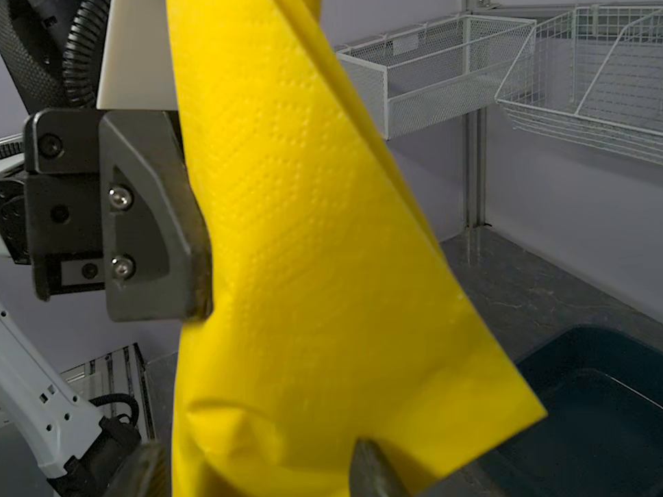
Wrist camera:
Let me know the depth of point x=338, y=420. Answer in a sentence. Its depth is about 0.092 metres.
Can you estimate how far point x=659, y=393 is from point x=338, y=420? Tell me briefly. Around 0.654 metres, point to point.
Give me the depth of point x=540, y=308. Answer in a sentence. Point x=540, y=308 sits about 0.795 metres away.
Camera distance of point x=587, y=440? Answer in a sentence. It's about 0.601 metres away.
Tell me which of point x=659, y=393 and point x=314, y=257 sits nearer to the lens. Tell me briefly. Going with point x=314, y=257.
Quick one: depth of point x=293, y=494? Tell me briefly. 0.098 metres or so.
what depth is point x=557, y=185 at
Answer in a sentence. The depth is 0.854 metres.
